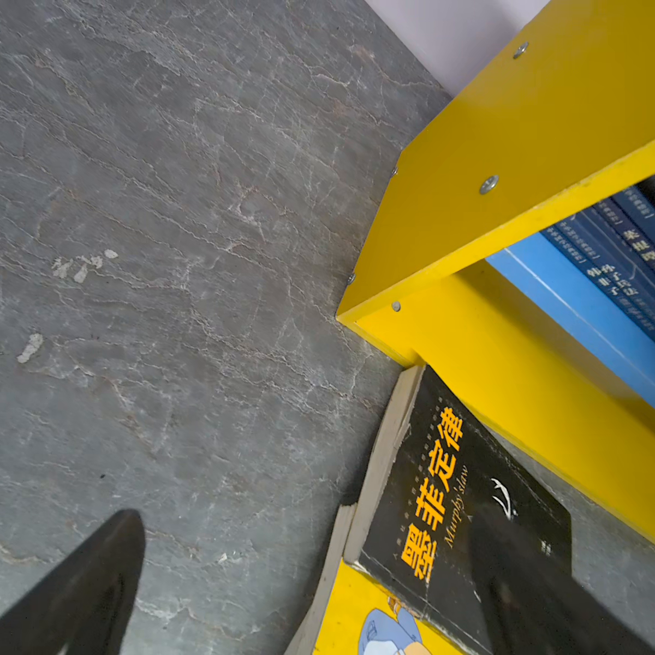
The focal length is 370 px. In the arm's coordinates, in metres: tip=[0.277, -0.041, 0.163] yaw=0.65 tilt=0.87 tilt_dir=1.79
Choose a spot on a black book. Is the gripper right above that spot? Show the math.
Black book: at (449, 498)
Where the gripper would land: (181, 484)
Gap right in the image ≈ 0.187 m
Gap up in the image ≈ -0.014 m
Image right, in the arm's axes = (cos(yaw), sin(yaw)) = (cos(0.65), sin(0.65)) = (0.796, 0.605)
Image up, in the arm's axes = (-sin(yaw), cos(yaw)) = (-0.605, 0.796)
Move = gap right · image right + gap up · image up = 0.187 · (0.796, 0.605) + (-0.014) · (-0.605, 0.796) = (0.157, 0.102) m
Goal = tip + move = (0.277, -0.041) + (0.157, 0.102) = (0.434, 0.061) m
Length of the move = √(0.157² + 0.102²) = 0.187 m
Lined up (within 0.02 m)? 0.187 ≥ 0.02, so no
